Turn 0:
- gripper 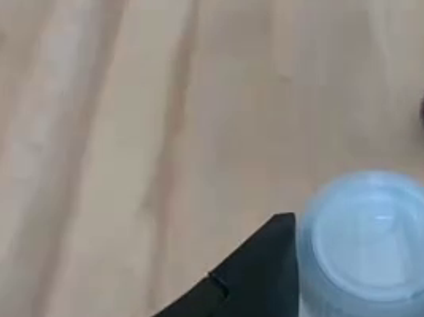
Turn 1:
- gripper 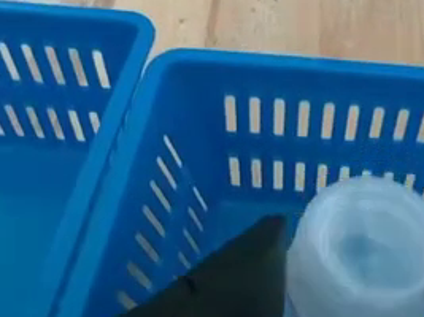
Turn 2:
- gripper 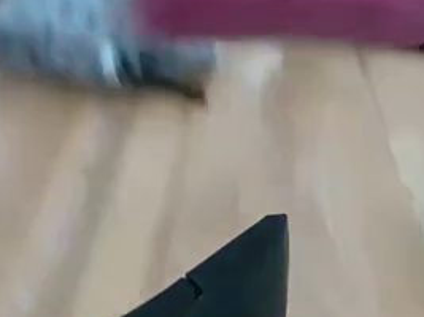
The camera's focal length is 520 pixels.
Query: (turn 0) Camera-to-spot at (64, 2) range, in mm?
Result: 349 millimeters
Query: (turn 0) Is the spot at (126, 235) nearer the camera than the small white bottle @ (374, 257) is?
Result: No
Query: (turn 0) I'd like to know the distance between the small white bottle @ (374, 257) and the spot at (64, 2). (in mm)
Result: 309 millimeters
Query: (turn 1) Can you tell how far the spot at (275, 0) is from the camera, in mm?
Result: 237 millimeters
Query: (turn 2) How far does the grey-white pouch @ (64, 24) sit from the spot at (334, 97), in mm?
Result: 270 millimeters
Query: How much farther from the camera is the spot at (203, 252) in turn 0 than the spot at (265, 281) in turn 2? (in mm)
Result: 175 millimeters
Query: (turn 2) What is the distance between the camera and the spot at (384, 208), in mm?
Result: 395 millimeters
